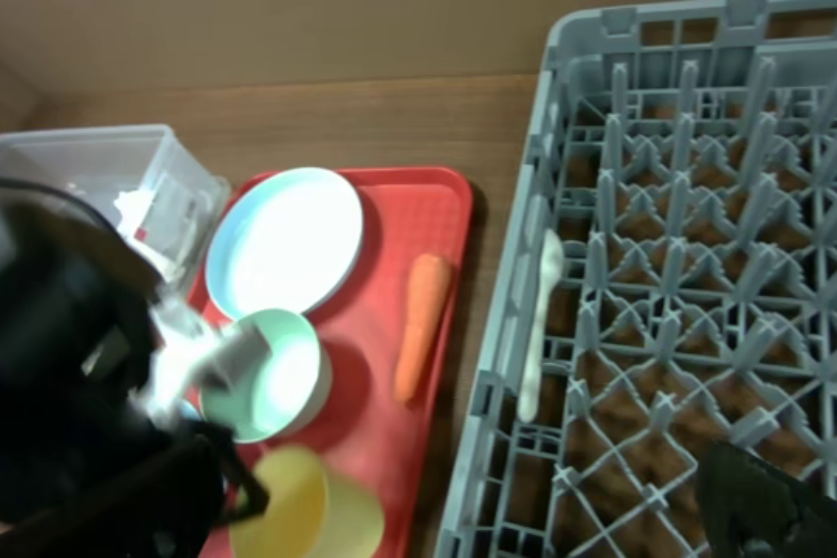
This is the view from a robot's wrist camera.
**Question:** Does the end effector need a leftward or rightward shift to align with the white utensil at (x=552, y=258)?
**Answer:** right

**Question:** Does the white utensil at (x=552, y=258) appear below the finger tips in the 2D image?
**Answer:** no

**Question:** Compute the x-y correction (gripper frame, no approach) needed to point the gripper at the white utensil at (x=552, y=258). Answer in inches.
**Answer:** right 2.9 inches / down 3.2 inches

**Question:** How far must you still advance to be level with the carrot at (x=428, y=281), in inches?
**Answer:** about 12.7 inches

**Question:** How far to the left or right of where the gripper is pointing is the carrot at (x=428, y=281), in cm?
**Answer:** left 2.6 centimeters

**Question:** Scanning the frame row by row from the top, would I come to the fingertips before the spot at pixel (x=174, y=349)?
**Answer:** no

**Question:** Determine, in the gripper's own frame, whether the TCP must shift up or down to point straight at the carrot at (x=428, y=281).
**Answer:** down

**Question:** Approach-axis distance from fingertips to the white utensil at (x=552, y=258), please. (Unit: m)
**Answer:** about 0.303 meters

